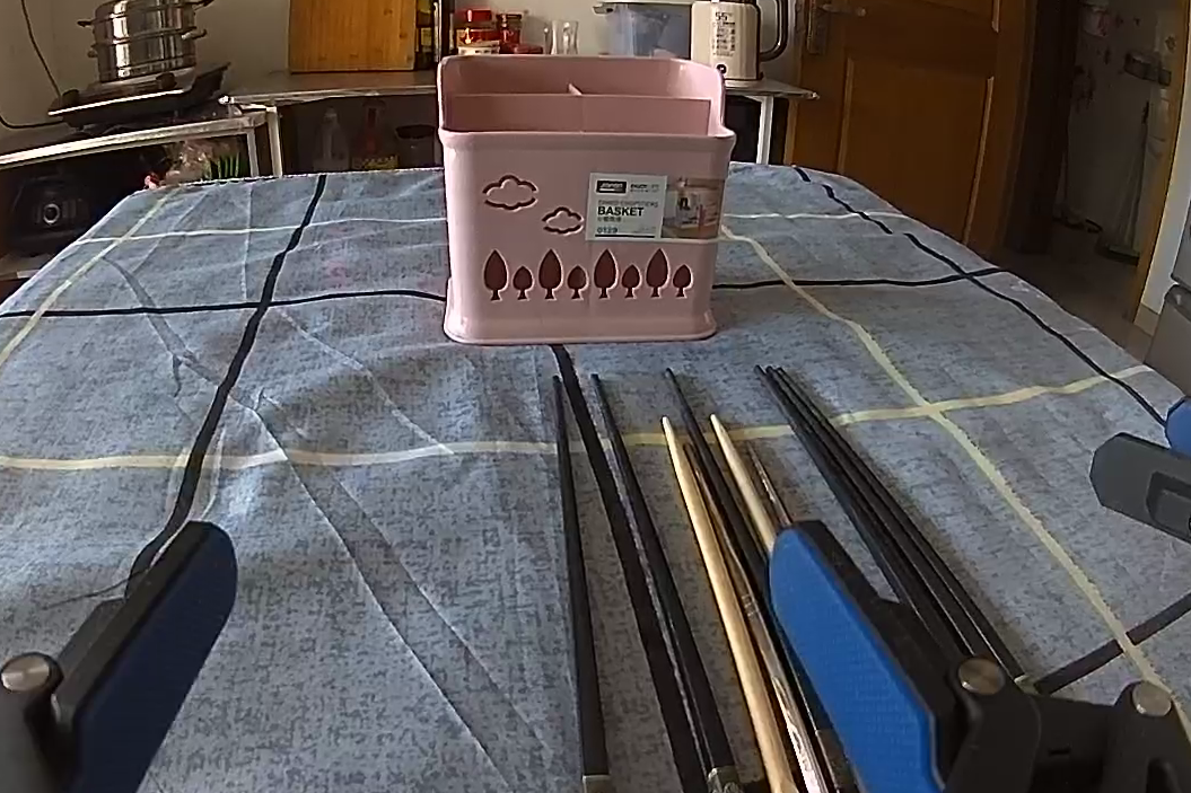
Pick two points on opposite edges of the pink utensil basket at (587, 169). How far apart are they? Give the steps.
Real span ≈ 13.5 cm
Edges: (447, 199), (721, 199)
Apparent span = 721 - 447 = 274 px
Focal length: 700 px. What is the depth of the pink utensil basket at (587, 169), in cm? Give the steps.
Distance = focal length * real span / apparent span = 700 * 13.5 / 274 = 34.5 cm
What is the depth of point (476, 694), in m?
0.17
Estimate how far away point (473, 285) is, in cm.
34.9
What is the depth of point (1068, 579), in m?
0.18
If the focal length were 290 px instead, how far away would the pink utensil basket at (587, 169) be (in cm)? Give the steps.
Distance = focal length * real span / apparent span = 290 * 13.5 / 274 = 14.3 cm
